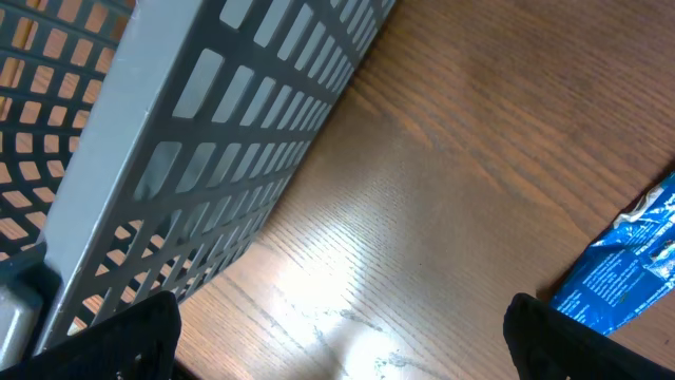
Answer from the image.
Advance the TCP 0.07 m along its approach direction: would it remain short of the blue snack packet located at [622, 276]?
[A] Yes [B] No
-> [A] Yes
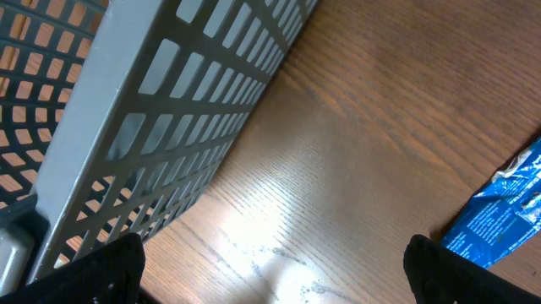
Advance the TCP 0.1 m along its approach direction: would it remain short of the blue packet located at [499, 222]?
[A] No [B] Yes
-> [B] Yes
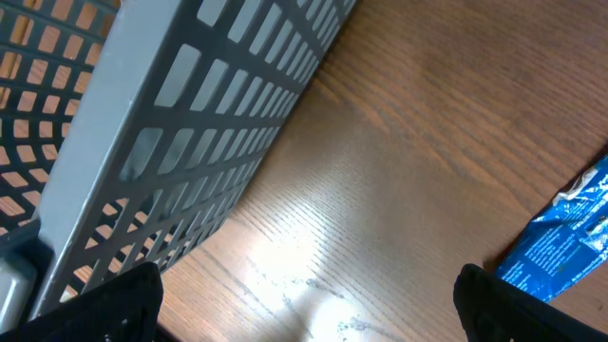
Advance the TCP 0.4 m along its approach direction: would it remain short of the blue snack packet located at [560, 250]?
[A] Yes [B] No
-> [B] No
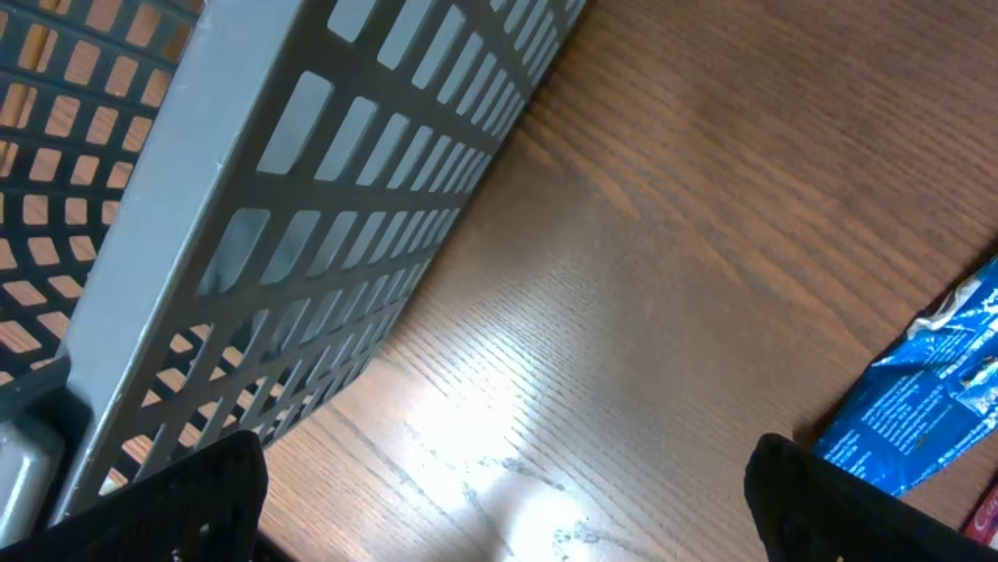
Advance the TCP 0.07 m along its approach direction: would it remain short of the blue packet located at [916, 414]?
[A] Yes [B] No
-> [A] Yes
